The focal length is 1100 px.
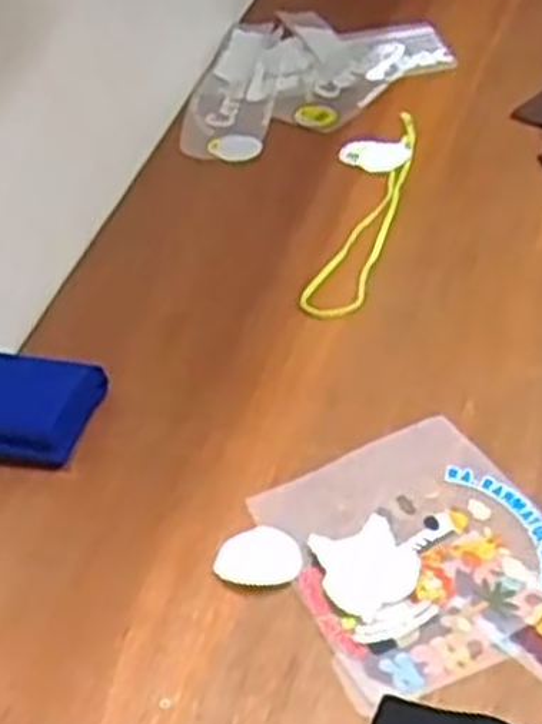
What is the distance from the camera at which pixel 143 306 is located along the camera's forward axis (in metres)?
1.049

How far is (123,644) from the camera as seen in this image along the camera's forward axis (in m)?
0.792

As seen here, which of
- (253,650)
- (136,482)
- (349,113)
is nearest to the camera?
(253,650)

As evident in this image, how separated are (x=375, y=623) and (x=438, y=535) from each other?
0.093 meters

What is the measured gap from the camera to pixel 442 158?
1179mm

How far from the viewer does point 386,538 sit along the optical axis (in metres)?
0.821

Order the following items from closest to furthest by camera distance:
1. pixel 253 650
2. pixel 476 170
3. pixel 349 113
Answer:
pixel 253 650
pixel 476 170
pixel 349 113

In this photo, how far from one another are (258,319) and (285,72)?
47.5 centimetres

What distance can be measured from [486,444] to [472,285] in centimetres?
19.8

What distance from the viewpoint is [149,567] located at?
2.762ft

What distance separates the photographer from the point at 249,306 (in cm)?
104.6

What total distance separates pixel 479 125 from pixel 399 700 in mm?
728

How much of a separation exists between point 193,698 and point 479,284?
1.580 feet

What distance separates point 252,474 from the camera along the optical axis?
90.6 centimetres

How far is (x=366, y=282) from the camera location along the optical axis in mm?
1034

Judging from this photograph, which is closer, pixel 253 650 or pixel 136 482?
pixel 253 650

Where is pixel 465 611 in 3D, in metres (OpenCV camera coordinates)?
(0.138, 0.178, 0.776)

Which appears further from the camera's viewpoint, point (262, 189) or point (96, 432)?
point (262, 189)

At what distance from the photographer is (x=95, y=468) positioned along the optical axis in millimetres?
929

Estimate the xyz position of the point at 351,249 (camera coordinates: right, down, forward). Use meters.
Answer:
(0.080, -0.112, 1.092)

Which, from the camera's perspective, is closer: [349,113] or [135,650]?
[135,650]

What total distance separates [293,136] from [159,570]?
0.608 meters

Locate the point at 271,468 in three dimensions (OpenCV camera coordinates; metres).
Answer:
(0.000, 0.088, 0.911)
